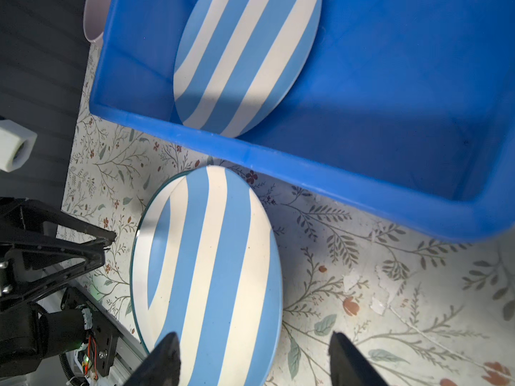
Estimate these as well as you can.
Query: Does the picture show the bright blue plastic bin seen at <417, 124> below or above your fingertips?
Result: The bright blue plastic bin seen at <417, 124> appears above the fingertips in the picture.
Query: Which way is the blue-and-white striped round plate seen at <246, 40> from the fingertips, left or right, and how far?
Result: The side offset from the fingertips to the blue-and-white striped round plate seen at <246, 40> works out to 0.8 centimeters left.
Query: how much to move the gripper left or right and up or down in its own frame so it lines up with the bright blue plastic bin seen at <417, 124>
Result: To center the bright blue plastic bin seen at <417, 124> on the tool axis, the gripper moves 11.2 centimeters right and 6.2 centimeters up.
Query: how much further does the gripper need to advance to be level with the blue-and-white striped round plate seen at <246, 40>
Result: The along-axis distance from the fingertips to the blue-and-white striped round plate seen at <246, 40> works out to 24.3 centimeters.
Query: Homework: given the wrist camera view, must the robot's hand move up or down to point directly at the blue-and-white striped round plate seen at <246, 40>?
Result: In the camera picture, the vertical way to aim at the blue-and-white striped round plate seen at <246, 40> is up.
